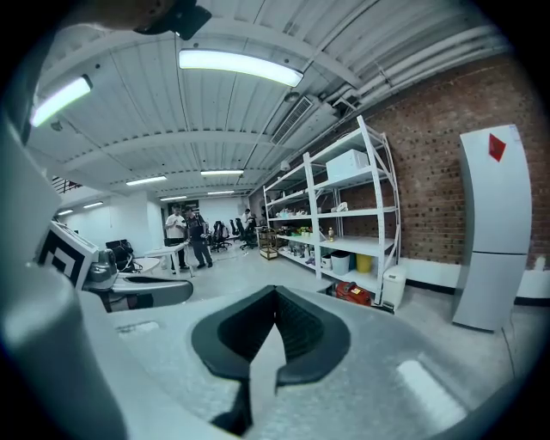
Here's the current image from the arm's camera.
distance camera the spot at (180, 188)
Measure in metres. 4.801m
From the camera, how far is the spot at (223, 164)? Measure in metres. 3.575m
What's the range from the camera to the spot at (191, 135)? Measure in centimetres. 186.6cm
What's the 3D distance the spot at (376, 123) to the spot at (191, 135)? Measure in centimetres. 303.8cm
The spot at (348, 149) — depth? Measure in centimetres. 142.4cm
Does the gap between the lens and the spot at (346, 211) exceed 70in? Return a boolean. False
